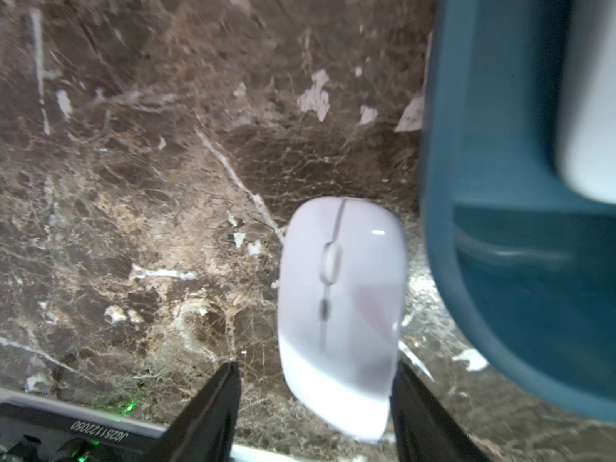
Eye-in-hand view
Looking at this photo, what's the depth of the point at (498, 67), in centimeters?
approx. 9.3 centimeters
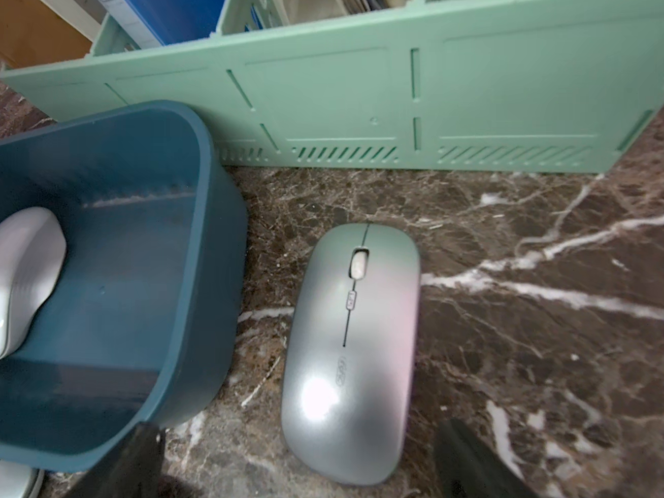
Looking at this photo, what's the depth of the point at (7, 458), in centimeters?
approx. 12.6 centimeters
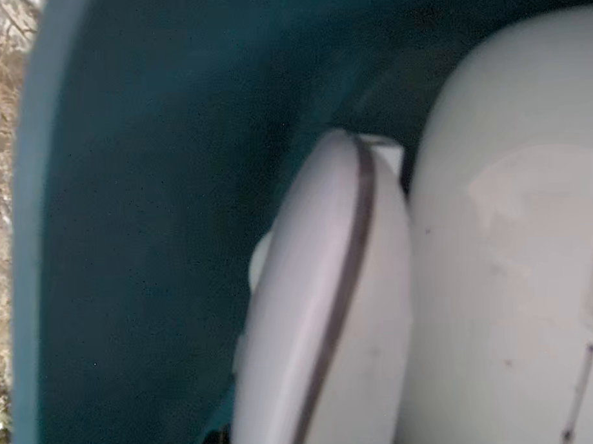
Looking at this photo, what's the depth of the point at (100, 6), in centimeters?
approx. 4.1 centimeters
